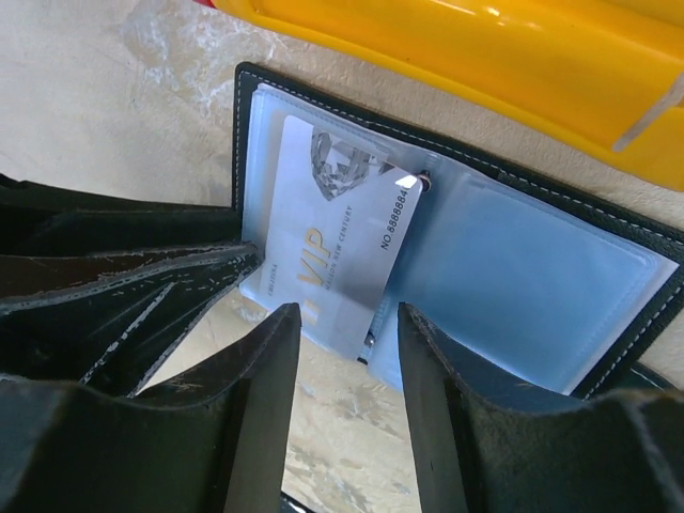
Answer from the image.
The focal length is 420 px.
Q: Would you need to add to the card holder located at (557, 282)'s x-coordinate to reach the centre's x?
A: no
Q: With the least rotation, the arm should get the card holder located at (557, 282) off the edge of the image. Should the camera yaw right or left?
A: left
